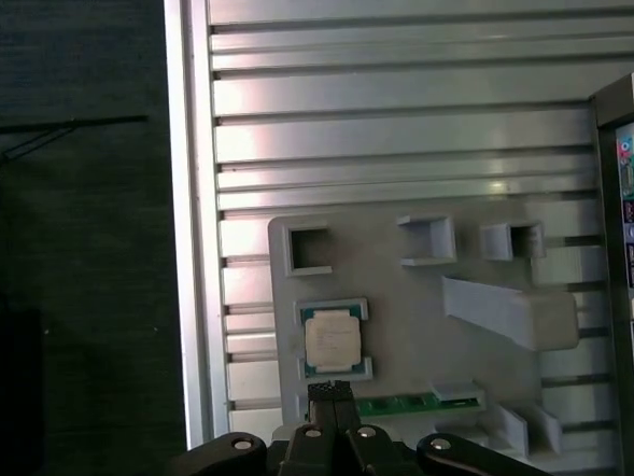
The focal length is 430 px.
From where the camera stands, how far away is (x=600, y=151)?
35.7 cm

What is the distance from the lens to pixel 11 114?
118.7 centimetres

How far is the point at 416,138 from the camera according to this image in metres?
0.368

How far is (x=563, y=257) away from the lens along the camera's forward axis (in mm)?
371

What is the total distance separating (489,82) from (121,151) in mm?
1091

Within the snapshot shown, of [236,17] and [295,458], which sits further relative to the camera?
[236,17]

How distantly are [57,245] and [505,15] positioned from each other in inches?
48.03

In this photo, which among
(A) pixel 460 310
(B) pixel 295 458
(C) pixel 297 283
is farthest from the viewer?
(C) pixel 297 283

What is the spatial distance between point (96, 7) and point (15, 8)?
23.4cm

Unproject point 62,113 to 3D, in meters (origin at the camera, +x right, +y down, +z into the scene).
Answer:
(-0.730, -0.358, 1.194)

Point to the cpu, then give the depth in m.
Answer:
(333, 339), 0.338 m

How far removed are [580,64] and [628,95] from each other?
2.71 inches

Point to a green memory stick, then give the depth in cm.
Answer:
(413,403), 34.1 cm

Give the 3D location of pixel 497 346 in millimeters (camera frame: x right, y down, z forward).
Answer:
(152, 91, 362)

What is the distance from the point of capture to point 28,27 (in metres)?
1.201

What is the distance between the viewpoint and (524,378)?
1.189ft

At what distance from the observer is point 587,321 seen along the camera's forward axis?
371mm

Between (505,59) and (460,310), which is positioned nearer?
(460,310)

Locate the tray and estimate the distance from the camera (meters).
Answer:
[394,284], 0.357 meters

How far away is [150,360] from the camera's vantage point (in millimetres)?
1174
